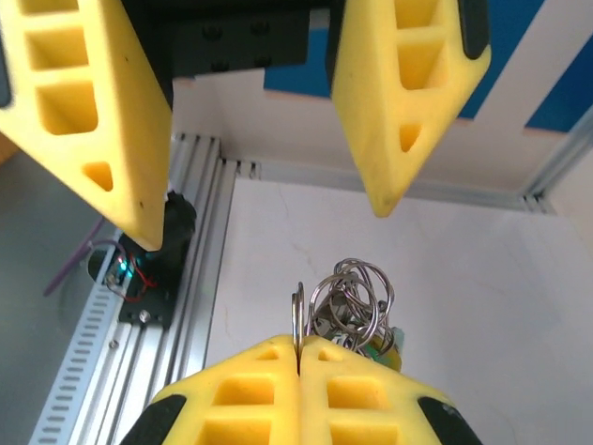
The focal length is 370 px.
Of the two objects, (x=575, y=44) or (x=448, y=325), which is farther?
(x=575, y=44)

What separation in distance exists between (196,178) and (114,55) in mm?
625

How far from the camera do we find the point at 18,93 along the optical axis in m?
0.069

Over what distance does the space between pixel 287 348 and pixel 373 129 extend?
54 mm

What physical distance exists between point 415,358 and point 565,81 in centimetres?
56.3

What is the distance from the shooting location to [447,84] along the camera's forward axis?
0.077m

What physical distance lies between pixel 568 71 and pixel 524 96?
0.073 meters

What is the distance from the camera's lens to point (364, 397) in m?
0.073

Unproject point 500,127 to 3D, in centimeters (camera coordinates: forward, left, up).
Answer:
(73.6, -41.0, 19.1)

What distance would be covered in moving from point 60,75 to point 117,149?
0.68 inches

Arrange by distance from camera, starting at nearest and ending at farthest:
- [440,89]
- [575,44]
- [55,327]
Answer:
[440,89] → [55,327] → [575,44]

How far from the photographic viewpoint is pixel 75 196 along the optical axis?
608mm

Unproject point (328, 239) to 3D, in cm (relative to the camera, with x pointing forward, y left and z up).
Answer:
(64.2, -5.6, -3.0)

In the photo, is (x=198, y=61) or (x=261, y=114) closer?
(x=198, y=61)

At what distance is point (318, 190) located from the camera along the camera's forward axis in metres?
0.716

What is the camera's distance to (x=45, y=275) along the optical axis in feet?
1.692

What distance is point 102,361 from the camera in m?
0.459

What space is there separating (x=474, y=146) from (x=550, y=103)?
5.88 inches

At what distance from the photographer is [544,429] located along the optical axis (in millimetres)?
492

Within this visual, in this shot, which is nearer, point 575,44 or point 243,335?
point 243,335

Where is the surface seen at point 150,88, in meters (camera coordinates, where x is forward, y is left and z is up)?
(0.100, 0.040, 0.036)

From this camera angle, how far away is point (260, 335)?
0.515 metres

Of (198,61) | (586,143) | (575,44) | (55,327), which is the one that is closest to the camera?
(198,61)
